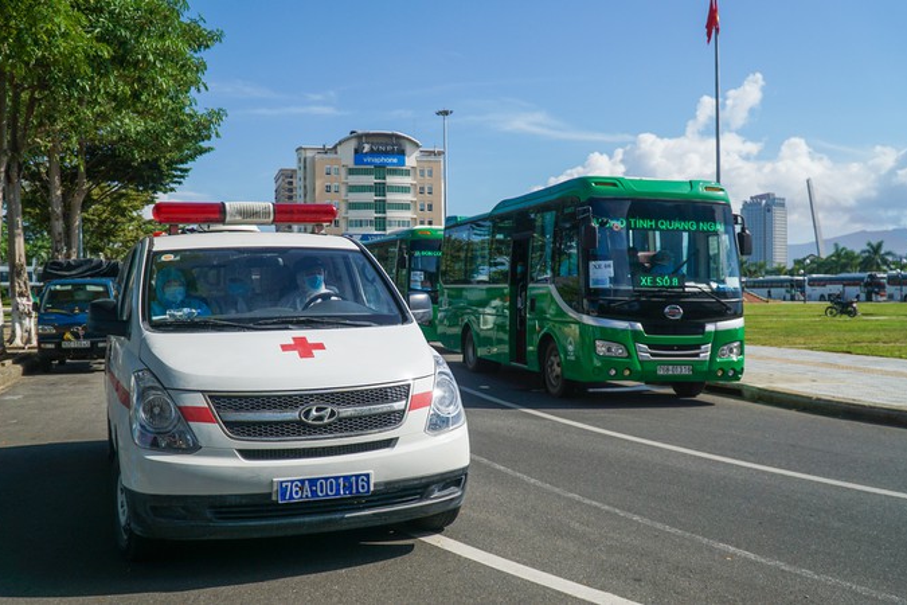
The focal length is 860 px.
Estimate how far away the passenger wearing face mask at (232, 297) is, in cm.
572.3
